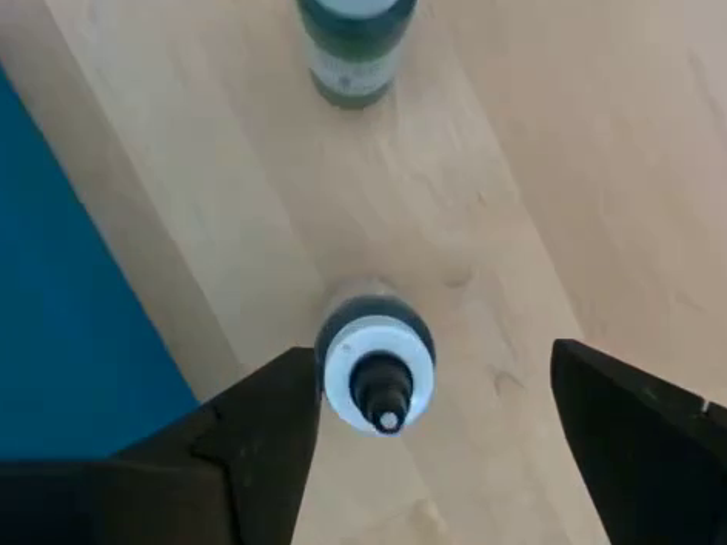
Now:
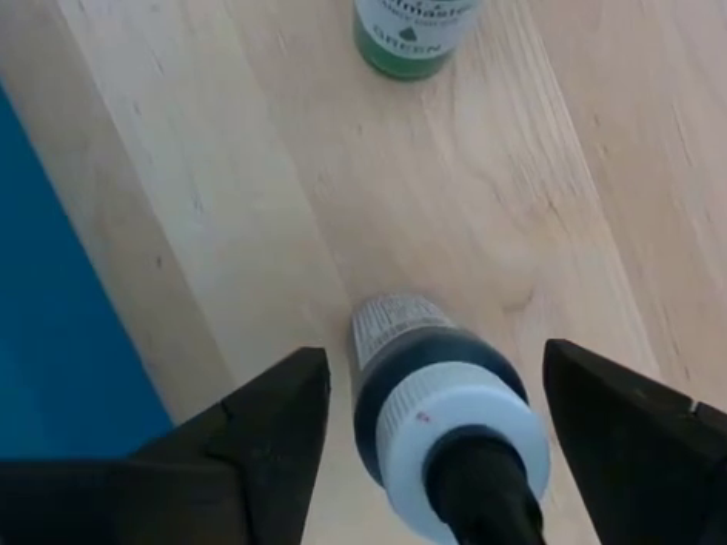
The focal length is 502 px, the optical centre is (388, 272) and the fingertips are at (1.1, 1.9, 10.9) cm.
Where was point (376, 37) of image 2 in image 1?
[326, 82]
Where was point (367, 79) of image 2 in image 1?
[325, 110]
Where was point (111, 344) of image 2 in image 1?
[139, 330]
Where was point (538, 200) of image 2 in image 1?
[469, 194]
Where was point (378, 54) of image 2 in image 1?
[329, 93]
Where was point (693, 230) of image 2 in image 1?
[600, 211]
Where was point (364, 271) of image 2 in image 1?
[333, 262]
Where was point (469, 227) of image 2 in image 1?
[414, 220]
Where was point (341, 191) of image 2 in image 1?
[311, 201]
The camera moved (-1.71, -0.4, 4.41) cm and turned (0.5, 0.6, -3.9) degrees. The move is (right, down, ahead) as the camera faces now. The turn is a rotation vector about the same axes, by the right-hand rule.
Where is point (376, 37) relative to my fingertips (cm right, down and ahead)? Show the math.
Match in image 1: (326, 82)
Lens distortion: small
Without the rotation = (326, 82) rotated by (-0.5, -0.6, 3.9) degrees = (334, 83)
Parallax in y = 83 - 37 = 46 px
Pixels from centre = 83 - 272 = -189 px
Depth = (focal length * move down - pixels from centre * move ahead) / parallax = (502 * (-0.4) - (-189) * 4.41) / 46 = (-200.8 - (-833.49)) / 46 = 632.69 / 46 = 13.8 cm
Right of the camera = (x - centre x) * depth / focal length = (376 - 388) * 13.8 / 502 = -0.3 cm
Down from the camera = (y - centre y) * depth / focal length = (37 - 272) * 13.8 / 502 = -6.5 cm
Offset = (right, down, depth) - fingertips = (-0.3, -6.5, 13.8) - (1.1, 1.9, 10.9) = (-1.4, -8.4, 2.9) cm
Between the fingers? no
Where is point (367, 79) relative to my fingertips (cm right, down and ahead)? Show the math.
Match in image 1: (325, 110)
Lens distortion: small
Without the rotation = (325, 110) rotated by (-0.5, -0.6, 3.9) degrees = (331, 111)
Parallax in x = 331 - 367 = -36 px
Pixels from centre = 331 - 388 = -57 px
Depth = (focal length * move right - pixels from centre * move ahead) / parallax = (502 * (-1.71) - (-57) * 4.41) / (-36) = (-858.42 - (-251.37)) / (-36) = -607.05 / (-36) = 16.9 cm
Right of the camera = (x - centre x) * depth / focal length = (367 - 388) * 16.9 / 502 = -0.7 cm
Down from the camera = (y - centre y) * depth / focal length = (79 - 272) * 16.9 / 502 = -6.5 cm
Offset = (right, down, depth) - fingertips = (-0.7, -6.5, 16.9) - (1.1, 1.9, 10.9) = (-1.8, -8.4, 6.0) cm
Between the fingers? no
